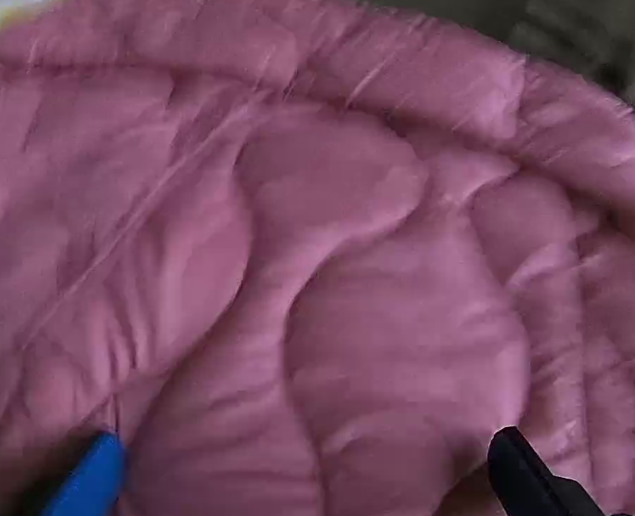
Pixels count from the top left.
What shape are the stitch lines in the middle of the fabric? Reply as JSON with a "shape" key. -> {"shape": "wavy curves"}
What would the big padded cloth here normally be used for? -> It looks like a comforter, normally used to keep someone warm in bed.
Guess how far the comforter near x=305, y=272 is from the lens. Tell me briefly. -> The camera is separated from the comforter near x=305, y=272 by 5.4 in.
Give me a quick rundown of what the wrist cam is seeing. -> A pink quilted fabric, likely a comforter, fills nearly the whole view, with wavy stitching and a thick edge running across the top. A blue gripper tip pokes in at the lower left and a black one at the lower right. A dark, blurry background shows in the top right corner.
